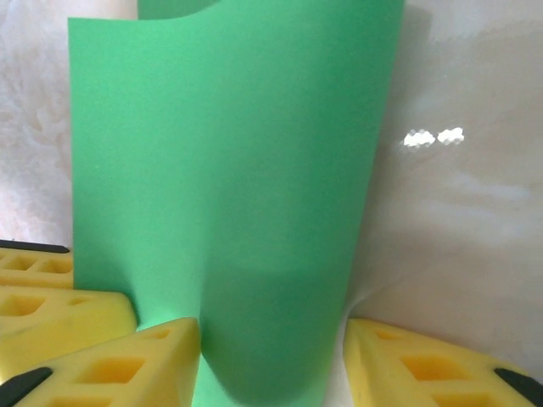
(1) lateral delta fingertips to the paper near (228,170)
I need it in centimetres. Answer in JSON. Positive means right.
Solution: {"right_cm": -1}
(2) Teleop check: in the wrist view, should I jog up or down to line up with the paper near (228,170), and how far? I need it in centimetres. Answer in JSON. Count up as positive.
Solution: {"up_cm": 5}
